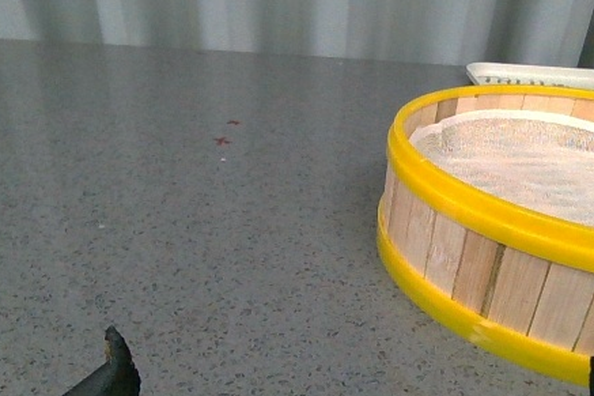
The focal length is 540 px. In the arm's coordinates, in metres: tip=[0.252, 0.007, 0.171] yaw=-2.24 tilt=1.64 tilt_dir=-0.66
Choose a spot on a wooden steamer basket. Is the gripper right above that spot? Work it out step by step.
Wooden steamer basket: at (556, 252)
Where the gripper would land: below the image
Offset right in the image ≈ 0.081 m
Offset up in the image ≈ 0.096 m
Image right, in the arm's axes = (cos(yaw), sin(yaw)) = (cos(-2.24), sin(-2.24)) = (-0.620, -0.784)
Image up, in the arm's axes = (-sin(yaw), cos(yaw)) = (0.784, -0.620)
Move = offset right × image right + offset up × image up = 0.081 × (-0.620, -0.784) + 0.096 × (0.784, -0.620) = (0.025, -0.123) m
New position = tip + move = (0.252, 0.007) + (0.025, -0.123) = (0.277, -0.116) m
Length of the move = √(0.025² + (-0.123)²) = 0.126 m
Lined up (within 0.02 m)? 0.126 ≥ 0.02, so no
